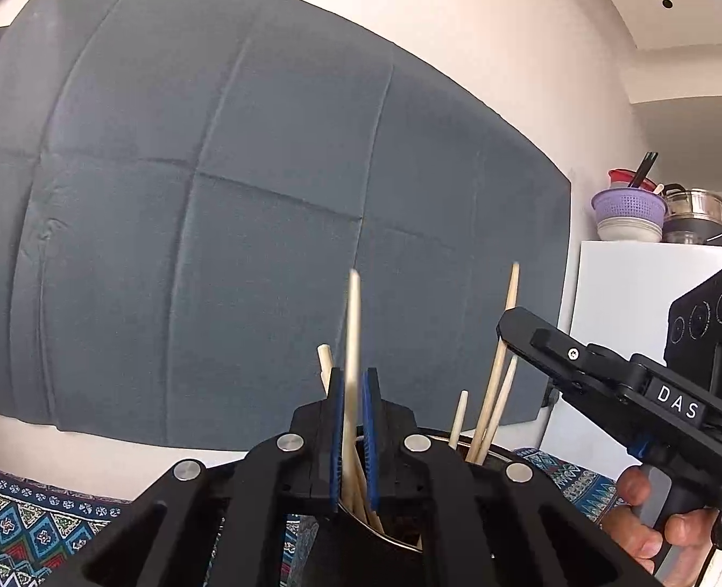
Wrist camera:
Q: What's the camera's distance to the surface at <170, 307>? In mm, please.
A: 304
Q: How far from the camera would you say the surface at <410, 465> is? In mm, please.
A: 75
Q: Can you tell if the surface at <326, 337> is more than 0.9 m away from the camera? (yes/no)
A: No.
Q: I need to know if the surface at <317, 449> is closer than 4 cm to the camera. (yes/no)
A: No.
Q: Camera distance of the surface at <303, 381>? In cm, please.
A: 39.0
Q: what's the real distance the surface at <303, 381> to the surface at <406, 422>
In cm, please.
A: 31.6
